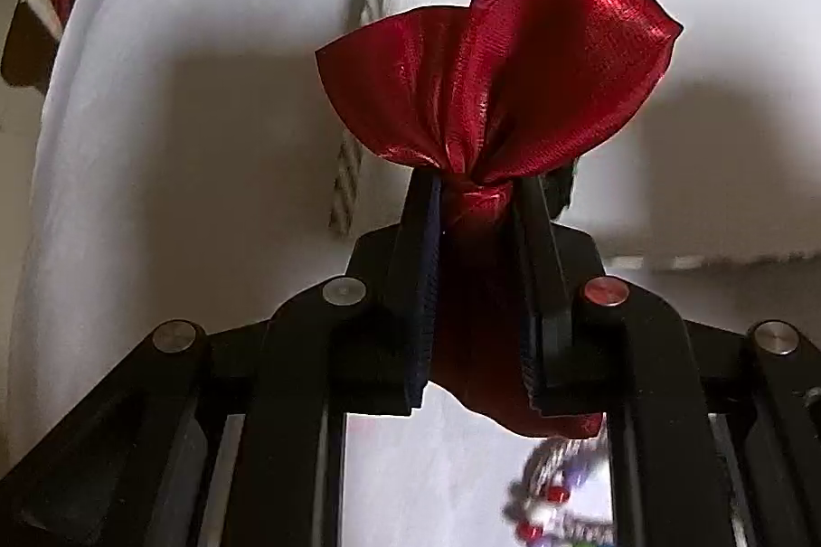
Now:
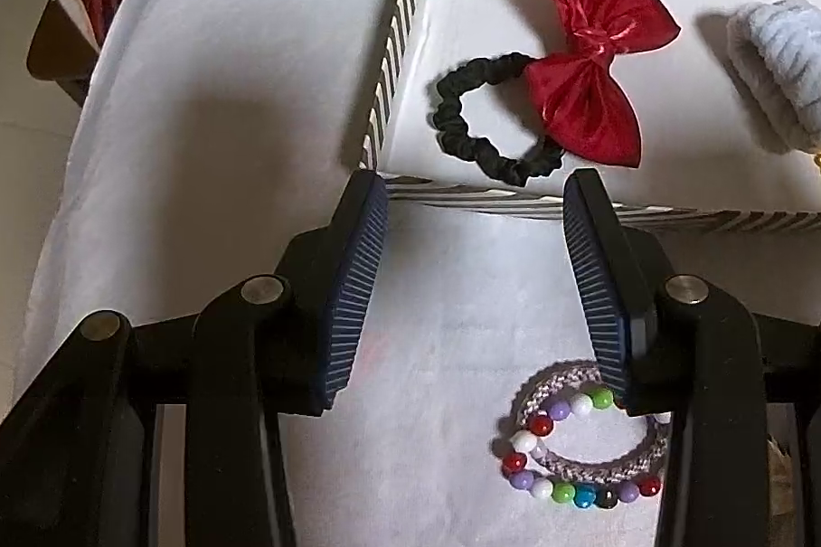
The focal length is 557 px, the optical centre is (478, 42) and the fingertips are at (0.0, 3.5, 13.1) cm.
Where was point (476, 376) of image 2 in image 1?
[484, 441]
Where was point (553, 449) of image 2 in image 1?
[570, 513]
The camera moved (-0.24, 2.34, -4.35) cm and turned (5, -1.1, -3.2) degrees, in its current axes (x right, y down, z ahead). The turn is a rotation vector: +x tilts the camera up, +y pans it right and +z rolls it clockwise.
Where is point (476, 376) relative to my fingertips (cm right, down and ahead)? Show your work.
Same point in image 1: (484, 441)
Lens distortion: too large to triangulate
Depth by eye ≈ 19.8 cm
Right of the camera ≈ -0.1 cm
Down from the camera ≈ 13.7 cm
From the fingertips = (right, down, depth) - fingertips = (-0.1, 13.7, 19.8) - (0.0, 3.5, 13.1) = (-0.1, 10.2, 6.7) cm
Would closing now pinch that exact spot? no
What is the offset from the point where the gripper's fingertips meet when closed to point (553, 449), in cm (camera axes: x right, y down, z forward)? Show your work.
Same point in image 1: (570, 513)
Lens distortion: too large to triangulate
Depth by eye ≈ 17.9 cm
Right of the camera ≈ 3.0 cm
Down from the camera ≈ 16.5 cm
From the fingertips = (right, down, depth) - fingertips = (3.0, 16.5, 17.9) - (0.0, 3.5, 13.1) = (3.0, 13.0, 4.8) cm
Would closing now pinch that exact spot? no
